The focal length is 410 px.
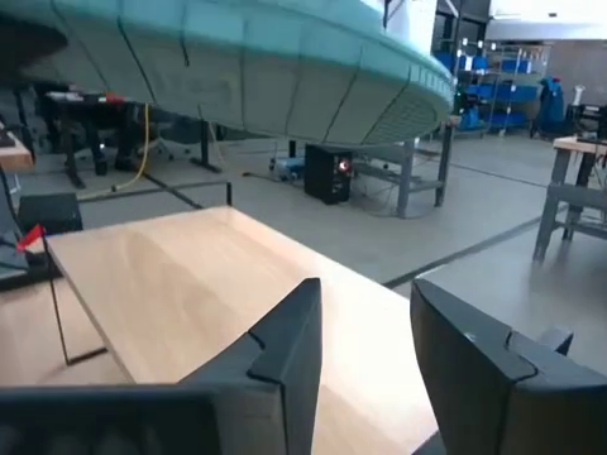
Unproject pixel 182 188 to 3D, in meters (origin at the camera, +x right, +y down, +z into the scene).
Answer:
(-1.067, -0.344, 3.767)

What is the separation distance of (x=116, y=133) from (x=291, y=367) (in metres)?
4.330

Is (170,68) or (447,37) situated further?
(447,37)

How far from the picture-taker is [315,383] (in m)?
0.085

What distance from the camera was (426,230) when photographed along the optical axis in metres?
3.066

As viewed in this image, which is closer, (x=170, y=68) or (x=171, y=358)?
(x=170, y=68)

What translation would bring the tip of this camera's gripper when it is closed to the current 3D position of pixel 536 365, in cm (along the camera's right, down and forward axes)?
(1.7, 0.4, -4.7)

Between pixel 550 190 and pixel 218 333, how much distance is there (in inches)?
112.26

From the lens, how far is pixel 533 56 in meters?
4.814

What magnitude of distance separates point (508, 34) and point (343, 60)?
5.759 m

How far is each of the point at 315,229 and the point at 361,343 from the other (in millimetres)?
2780

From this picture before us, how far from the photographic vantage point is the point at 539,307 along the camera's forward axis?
82.35 inches

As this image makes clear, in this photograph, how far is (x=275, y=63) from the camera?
0.597 feet

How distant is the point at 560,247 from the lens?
2.836 m

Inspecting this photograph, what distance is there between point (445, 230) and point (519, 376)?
3.193 metres

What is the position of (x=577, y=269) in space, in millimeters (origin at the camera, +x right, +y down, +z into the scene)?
(1758, 273, 2499)

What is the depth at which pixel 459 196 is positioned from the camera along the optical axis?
390.6cm

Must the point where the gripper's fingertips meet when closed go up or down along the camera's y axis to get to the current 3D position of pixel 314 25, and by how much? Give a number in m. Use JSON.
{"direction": "up", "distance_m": 0.103}

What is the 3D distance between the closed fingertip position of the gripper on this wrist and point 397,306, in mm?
215

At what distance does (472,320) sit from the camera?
0.079 meters

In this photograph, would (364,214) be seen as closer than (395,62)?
No

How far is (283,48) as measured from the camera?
174mm

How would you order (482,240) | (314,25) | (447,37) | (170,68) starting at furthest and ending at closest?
(447,37), (482,240), (170,68), (314,25)

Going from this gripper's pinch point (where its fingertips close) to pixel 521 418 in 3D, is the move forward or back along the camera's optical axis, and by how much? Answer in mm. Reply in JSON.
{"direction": "back", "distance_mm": 52}

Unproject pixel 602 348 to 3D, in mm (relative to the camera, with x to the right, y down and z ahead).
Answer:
(1376, 557, 1779)

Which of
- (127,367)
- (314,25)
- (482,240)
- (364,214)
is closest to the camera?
(314,25)

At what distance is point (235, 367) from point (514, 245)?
10.429 ft
